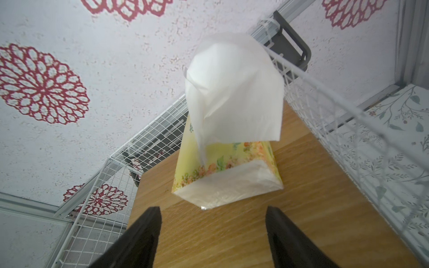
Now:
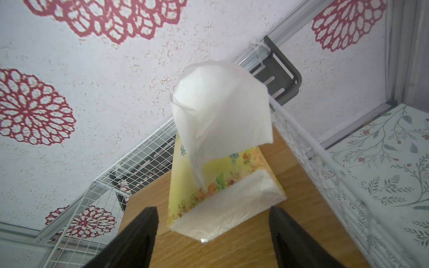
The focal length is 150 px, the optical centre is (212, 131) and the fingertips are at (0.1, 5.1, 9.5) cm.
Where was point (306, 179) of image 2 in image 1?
[318, 145]
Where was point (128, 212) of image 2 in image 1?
[141, 188]
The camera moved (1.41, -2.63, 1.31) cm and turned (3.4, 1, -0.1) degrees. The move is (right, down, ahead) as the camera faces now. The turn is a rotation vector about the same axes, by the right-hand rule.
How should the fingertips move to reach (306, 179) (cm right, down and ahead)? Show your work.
Match in image 1: (318, 145)
Lens distortion: small, but non-square pixels can throw off triangulation
Depth ≈ 12.6 cm
Right of the camera ≈ 7.9 cm
Down from the camera ≈ 3.7 cm
From the fingertips = (right, down, depth) - fingertips = (7.9, 3.7, 12.6) - (0.1, 5.1, 9.5) = (7.8, -1.4, 3.1) cm
Would closing now pinch that exact spot? no
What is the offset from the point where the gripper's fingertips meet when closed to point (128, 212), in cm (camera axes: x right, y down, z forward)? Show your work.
Match in image 1: (141, 188)
Lens distortion: small, but non-square pixels can throw off triangulation
Depth ≈ 27.1 cm
Right of the camera ≈ -15.2 cm
Down from the camera ≈ 13.7 cm
From the fingertips = (right, down, depth) - fingertips = (-15.2, 13.7, 27.1) - (0.1, 5.1, 9.5) = (-15.3, 8.6, 17.6) cm
Would closing now pinch that exact spot? no
